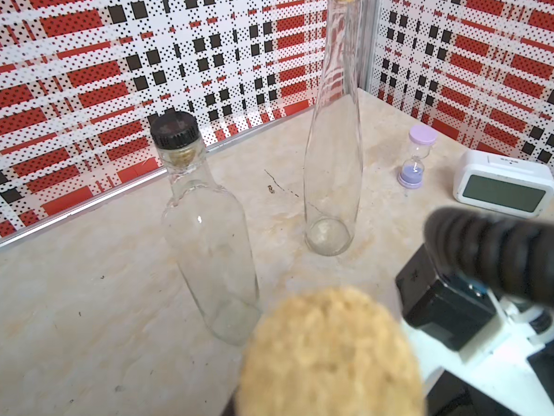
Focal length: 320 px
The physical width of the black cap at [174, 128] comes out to 1.2 in.
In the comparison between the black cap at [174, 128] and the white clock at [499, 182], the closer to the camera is the black cap.
